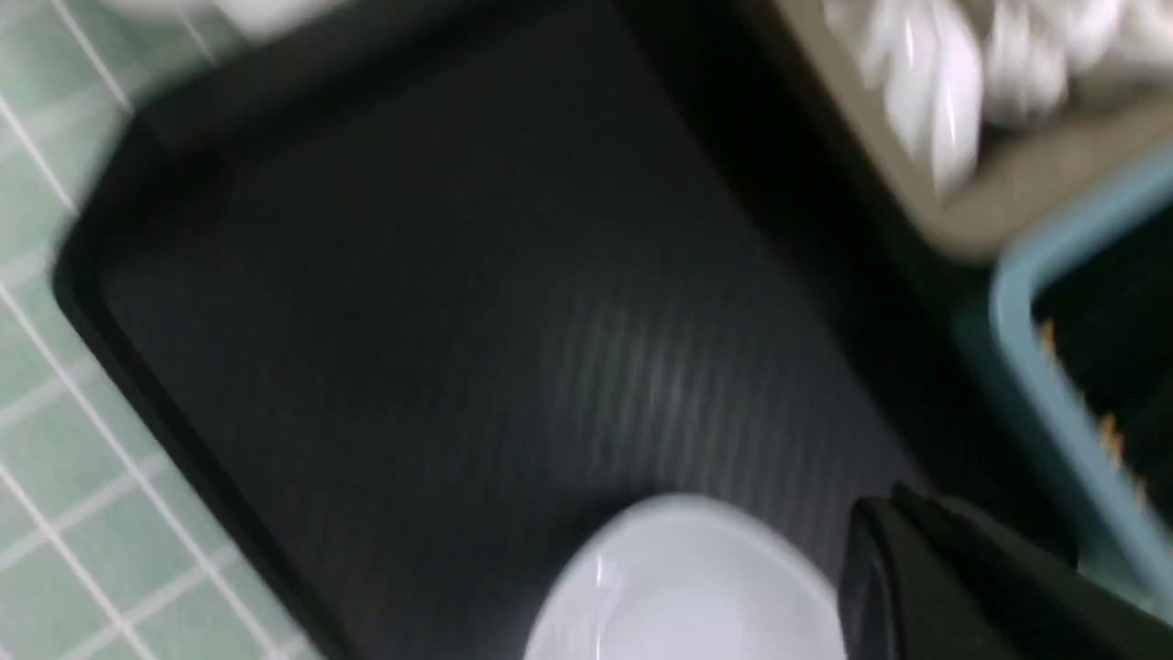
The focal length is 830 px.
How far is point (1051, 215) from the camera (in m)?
0.319
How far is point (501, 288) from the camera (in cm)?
36.1
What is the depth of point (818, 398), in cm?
38.5
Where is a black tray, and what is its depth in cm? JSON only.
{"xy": [450, 326], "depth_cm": 35.6}
